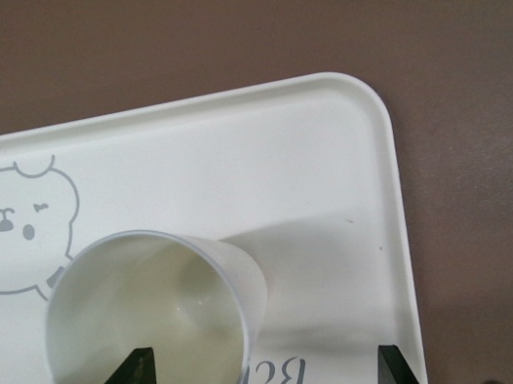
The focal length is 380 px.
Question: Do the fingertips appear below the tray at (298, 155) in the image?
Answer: yes

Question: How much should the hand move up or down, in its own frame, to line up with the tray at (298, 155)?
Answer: 3.4 in up

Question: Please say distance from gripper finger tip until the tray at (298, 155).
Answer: 4.0 in

